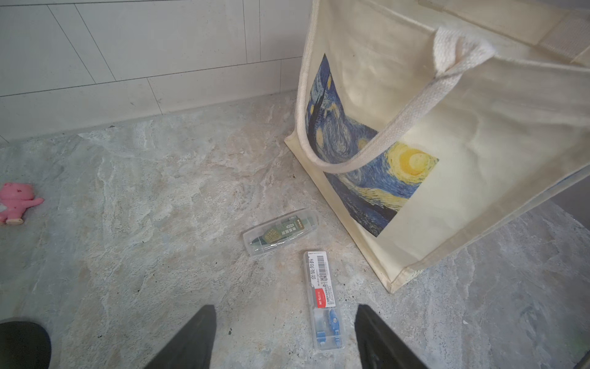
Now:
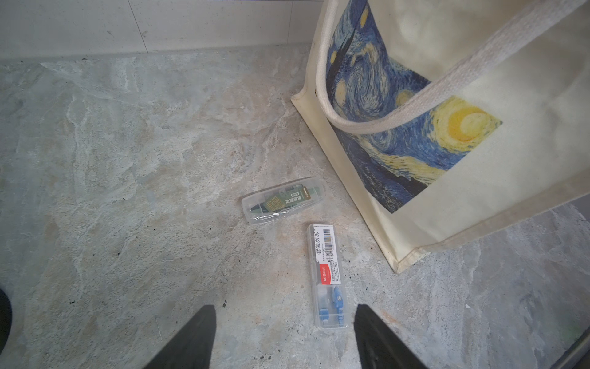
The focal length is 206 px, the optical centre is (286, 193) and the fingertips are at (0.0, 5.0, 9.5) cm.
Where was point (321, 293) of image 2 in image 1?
[317, 316]
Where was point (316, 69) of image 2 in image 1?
[297, 122]
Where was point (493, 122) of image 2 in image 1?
[432, 160]
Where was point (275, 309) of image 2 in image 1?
[276, 335]
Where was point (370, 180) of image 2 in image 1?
[353, 209]
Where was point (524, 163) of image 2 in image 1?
[463, 190]
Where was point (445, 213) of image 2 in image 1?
[417, 234]
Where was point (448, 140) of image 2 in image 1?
[403, 174]
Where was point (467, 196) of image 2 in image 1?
[430, 219]
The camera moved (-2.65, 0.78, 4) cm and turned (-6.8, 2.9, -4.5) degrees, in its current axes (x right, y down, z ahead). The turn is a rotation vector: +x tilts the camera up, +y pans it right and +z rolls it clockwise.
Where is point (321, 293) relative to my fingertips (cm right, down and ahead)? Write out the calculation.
In image 1: (317, 316)
Lens distortion: small
Without the rotation = (317, 316) rotated by (6.8, -2.9, 4.5) degrees = (297, 286)
Parallax in x = 297 − 321 = -24 px
Pixels from centre = 297 − 286 = 11 px
Depth = (focal length × move right − pixels from centre × move ahead) ÷ parallax = (206 × (-2.65) − 11 × 4) ÷ (-24) = (-545.9 − 44) ÷ (-24) = -589.9 ÷ (-24) = 24.6 cm
Right of the camera ≈ 4.2 cm
Down from the camera ≈ 11.1 cm
From the fingertips = (right, down, depth) − fingertips = (4.2, 11.1, 24.6) − (0.0, 5.0, 9.5) = (4.2, 6.1, 15.1) cm
Would the fingertips close on that exact spot? no
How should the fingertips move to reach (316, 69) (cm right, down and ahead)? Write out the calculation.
In image 1: (297, 122)
Lens distortion: small, but non-square pixels can throw off triangulation
Depth by eye ≈ 24.9 cm
Right of the camera ≈ 3.6 cm
Down from the camera ≈ -14.0 cm
From the fingertips = (right, down, depth) − fingertips = (3.6, -14.0, 24.9) − (0.0, 5.0, 9.5) = (3.6, -19.0, 15.4) cm
Would the fingertips close on that exact spot? no
